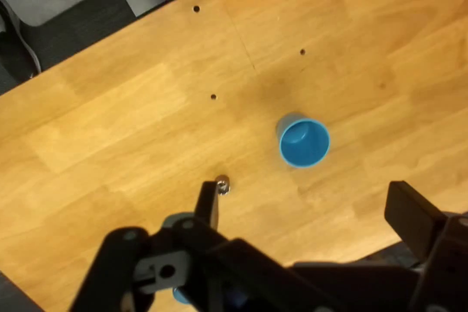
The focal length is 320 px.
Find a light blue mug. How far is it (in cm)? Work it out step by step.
Pixel: (303, 142)
Endpoints: (278, 144), (329, 134)
Apparent size = √((329 − 278)² + (144 − 134)²) = 52 px
Real size ≈ 8.7 cm
Depth = focal length × real size / apparent size = 320 × 8.7 / 52 = 53.5 cm
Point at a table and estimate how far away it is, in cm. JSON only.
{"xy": [121, 117], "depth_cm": 52.3}
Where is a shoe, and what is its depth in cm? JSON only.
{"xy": [10, 52], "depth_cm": 114.9}
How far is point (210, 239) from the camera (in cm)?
10.5
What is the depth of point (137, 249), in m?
0.099
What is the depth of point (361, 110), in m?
0.550
